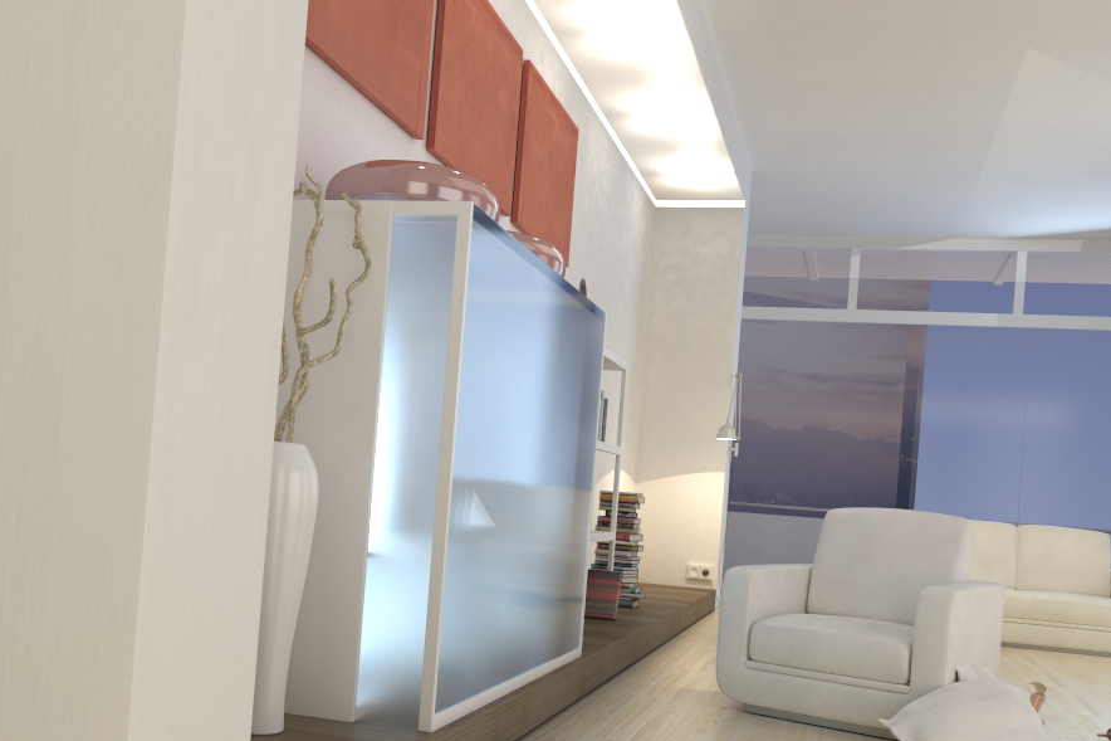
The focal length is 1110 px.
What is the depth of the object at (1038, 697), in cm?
480.5
